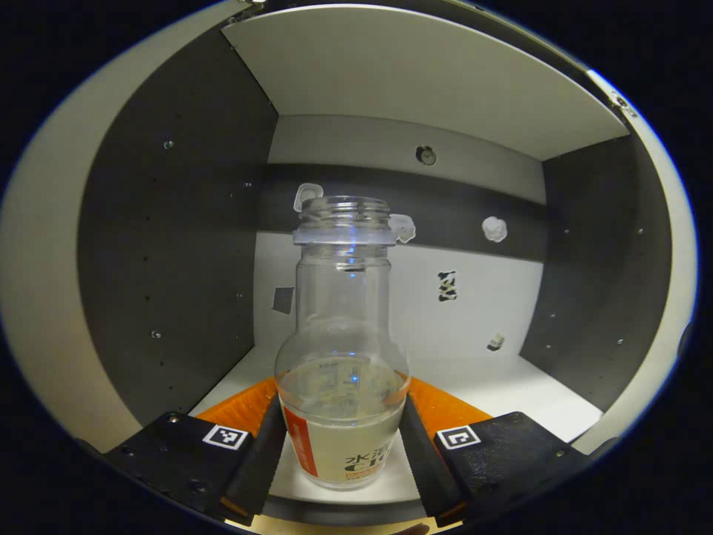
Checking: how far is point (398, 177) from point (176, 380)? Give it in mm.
369 millimeters

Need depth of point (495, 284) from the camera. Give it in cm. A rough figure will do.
32 centimeters

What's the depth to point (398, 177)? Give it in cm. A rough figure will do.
30 centimeters

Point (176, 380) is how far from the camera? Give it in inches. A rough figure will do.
5 inches

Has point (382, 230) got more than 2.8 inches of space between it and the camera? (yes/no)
Yes

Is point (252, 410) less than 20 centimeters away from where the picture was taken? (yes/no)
Yes

